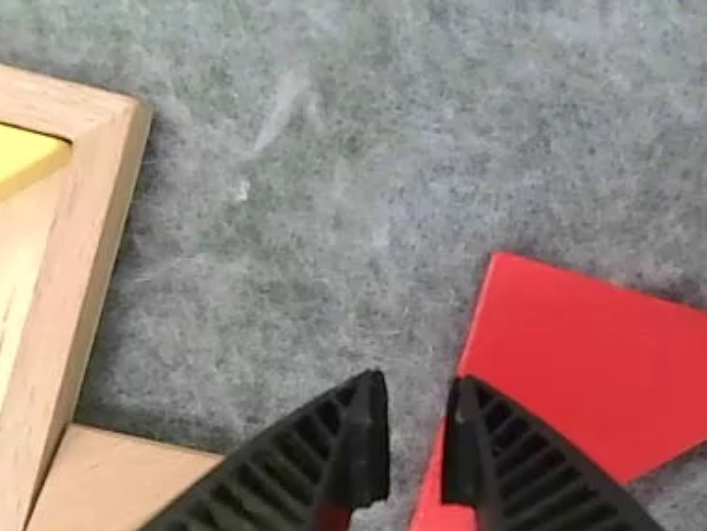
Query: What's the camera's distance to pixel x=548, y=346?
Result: Close to 15.1 centimeters.
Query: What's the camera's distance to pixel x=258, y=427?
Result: Close to 16.5 centimeters.
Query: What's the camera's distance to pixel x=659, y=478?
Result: Close to 15.5 centimeters.
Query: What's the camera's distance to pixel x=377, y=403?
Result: Close to 13.0 centimeters.
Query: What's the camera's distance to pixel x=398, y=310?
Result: Close to 16.3 centimeters.
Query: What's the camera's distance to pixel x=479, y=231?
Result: Close to 16.2 centimeters.
